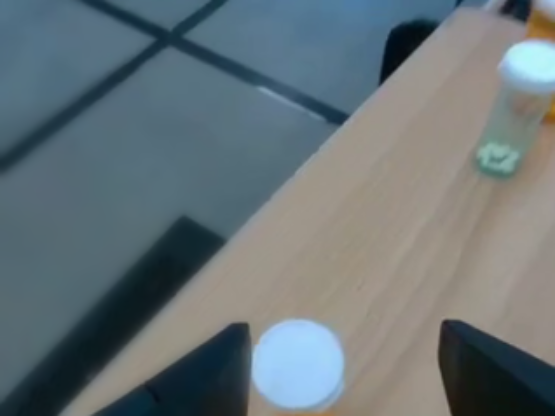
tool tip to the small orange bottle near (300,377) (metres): 0.03
